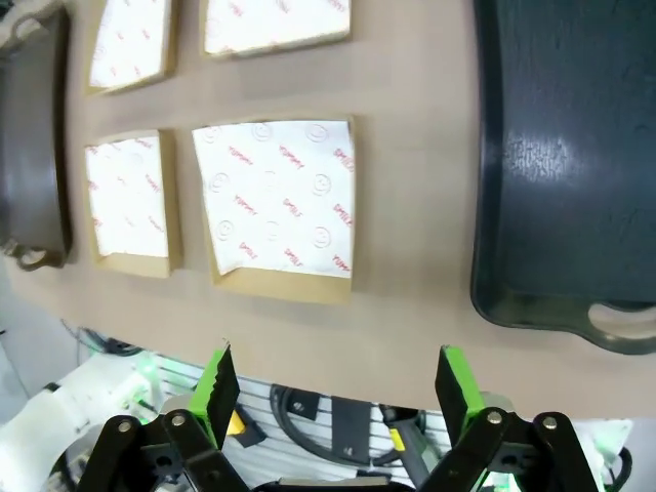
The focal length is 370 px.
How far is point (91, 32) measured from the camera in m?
0.335

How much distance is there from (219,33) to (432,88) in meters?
0.187

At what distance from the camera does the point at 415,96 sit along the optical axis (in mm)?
255

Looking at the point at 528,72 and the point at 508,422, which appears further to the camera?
the point at 528,72

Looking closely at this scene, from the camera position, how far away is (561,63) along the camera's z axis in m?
0.205

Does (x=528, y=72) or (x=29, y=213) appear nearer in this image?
(x=528, y=72)

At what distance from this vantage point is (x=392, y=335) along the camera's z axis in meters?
0.312

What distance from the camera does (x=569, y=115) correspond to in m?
0.214

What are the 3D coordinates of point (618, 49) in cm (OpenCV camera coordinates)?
(21.6, -15.3, 18.4)

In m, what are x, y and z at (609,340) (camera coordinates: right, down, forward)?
(0.211, 0.065, 0.218)

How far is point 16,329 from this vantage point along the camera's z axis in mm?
2373

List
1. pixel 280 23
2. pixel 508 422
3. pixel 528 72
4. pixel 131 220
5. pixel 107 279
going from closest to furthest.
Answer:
pixel 508 422 → pixel 528 72 → pixel 280 23 → pixel 131 220 → pixel 107 279

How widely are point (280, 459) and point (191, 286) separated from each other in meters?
0.414

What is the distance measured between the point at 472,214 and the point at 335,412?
38.3cm

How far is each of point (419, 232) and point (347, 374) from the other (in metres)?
0.151

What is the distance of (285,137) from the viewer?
286mm

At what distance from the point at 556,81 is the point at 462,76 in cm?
7.1

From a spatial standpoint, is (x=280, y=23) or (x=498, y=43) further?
(x=280, y=23)

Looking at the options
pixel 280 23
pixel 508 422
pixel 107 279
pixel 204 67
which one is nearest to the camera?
pixel 508 422

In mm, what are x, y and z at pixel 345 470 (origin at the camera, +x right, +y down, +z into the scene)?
(29, 373, 564)

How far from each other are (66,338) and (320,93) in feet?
8.440

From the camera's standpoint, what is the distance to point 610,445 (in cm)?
39.6

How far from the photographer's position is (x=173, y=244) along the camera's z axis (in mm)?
352
